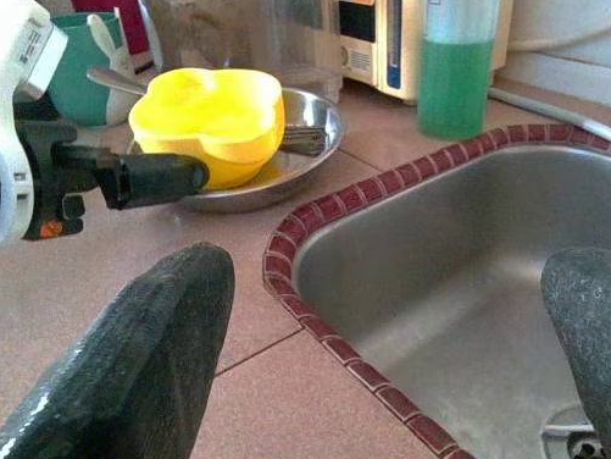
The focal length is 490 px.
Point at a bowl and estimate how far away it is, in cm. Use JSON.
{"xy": [211, 117], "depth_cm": 34.7}
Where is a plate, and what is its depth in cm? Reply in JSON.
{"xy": [306, 148], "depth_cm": 35.8}
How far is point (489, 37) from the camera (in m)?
0.386
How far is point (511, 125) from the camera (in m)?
0.453
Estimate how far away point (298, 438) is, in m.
0.192
